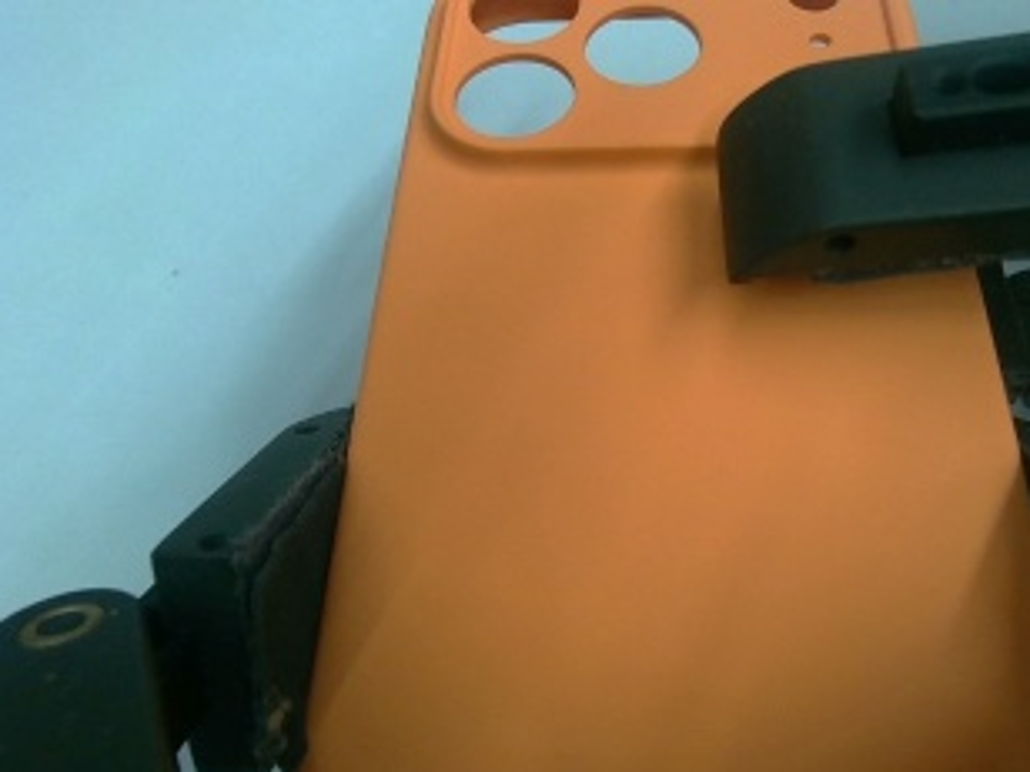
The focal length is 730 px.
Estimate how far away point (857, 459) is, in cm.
8.0
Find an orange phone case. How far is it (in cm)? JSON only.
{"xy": [690, 583], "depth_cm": 7.7}
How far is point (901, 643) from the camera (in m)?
0.07
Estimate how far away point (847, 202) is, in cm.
6.6
